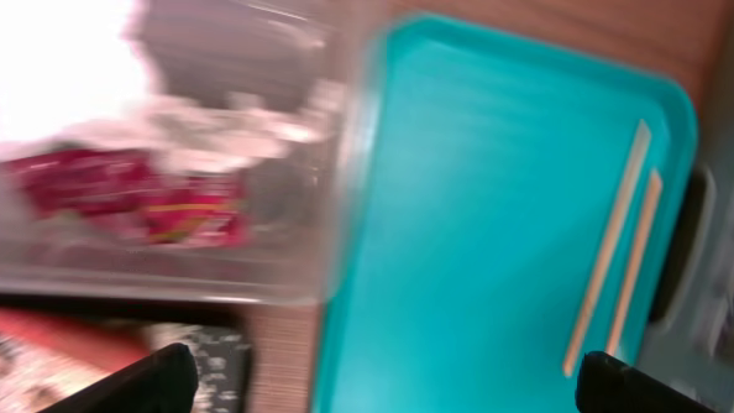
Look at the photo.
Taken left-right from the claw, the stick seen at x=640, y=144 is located 229 millimeters right.
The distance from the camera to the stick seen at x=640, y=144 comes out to 361 millimeters.
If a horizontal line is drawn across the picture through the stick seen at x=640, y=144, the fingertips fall below it.
